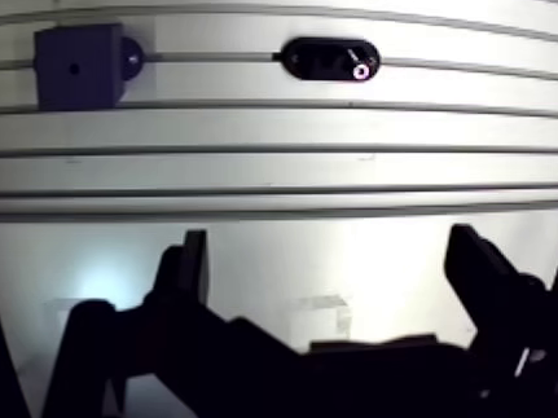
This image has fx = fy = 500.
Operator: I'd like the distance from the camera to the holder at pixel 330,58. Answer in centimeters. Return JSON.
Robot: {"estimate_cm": 50.0}
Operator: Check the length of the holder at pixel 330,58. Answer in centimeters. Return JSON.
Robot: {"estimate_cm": 11.4}
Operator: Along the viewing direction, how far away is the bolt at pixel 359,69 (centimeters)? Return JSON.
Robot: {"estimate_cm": 50.1}
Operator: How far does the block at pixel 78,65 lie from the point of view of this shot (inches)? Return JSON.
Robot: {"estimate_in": 16.8}
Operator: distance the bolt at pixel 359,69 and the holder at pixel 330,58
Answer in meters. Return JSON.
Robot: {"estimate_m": 0.032}
